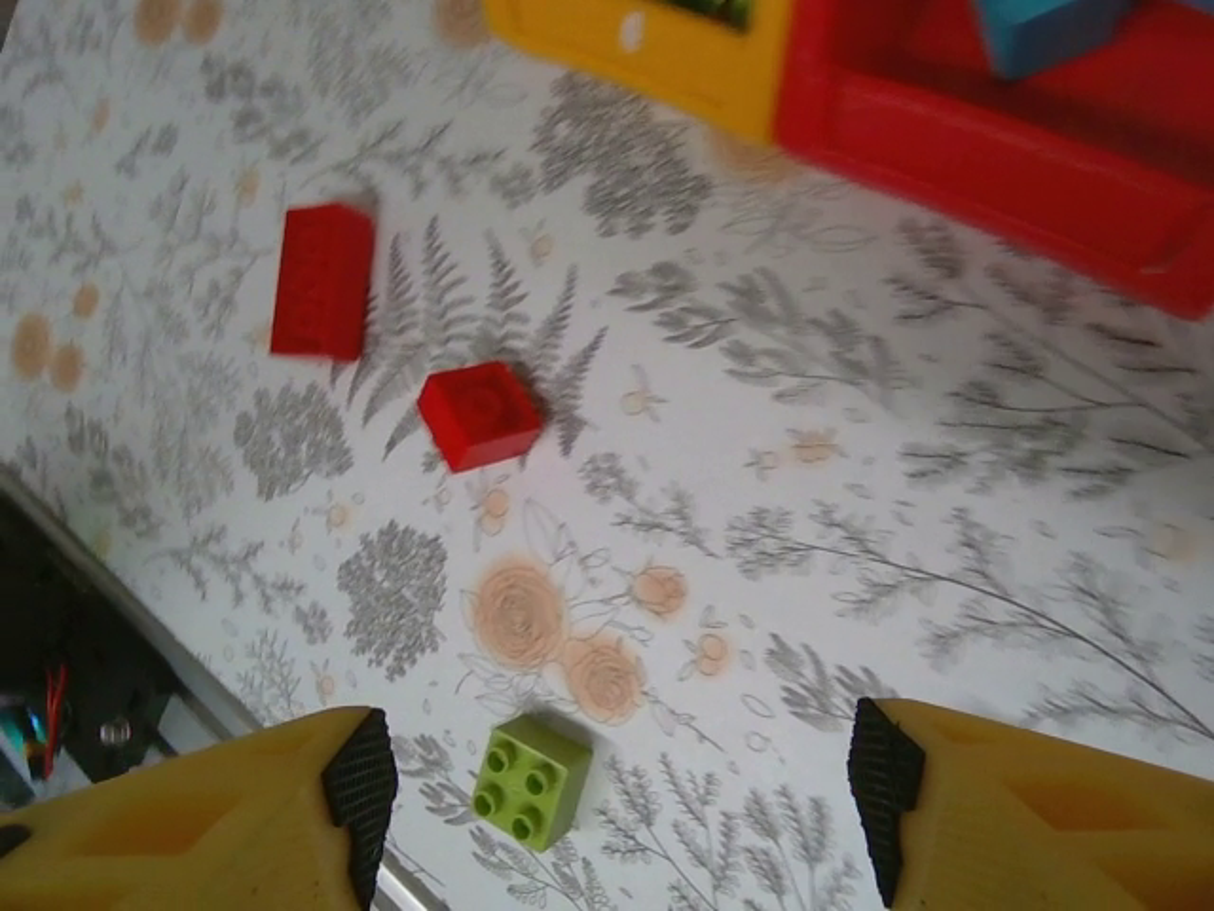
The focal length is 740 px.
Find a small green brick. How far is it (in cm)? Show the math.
Position in the image: (533, 779)
Opposite edges: (513, 839), (548, 721)
Apparent span = sqrt((548 - 513)^2 + (839 - 721)^2) = 123 px
Real span ≈ 4.0 cm
Depth = focal length * real span / apparent span = 740 * 4.0 / 123 = 24.1 cm
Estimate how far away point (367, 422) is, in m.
0.315
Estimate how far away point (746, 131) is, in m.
0.222
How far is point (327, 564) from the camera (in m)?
0.319
